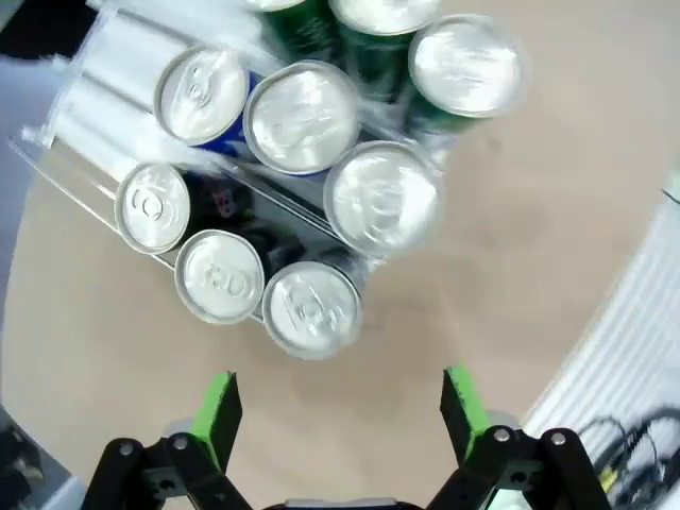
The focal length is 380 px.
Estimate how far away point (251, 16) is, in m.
0.281
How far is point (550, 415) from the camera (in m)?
0.478
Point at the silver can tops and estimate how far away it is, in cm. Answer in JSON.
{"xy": [312, 308], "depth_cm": 19.9}
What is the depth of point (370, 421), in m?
0.348
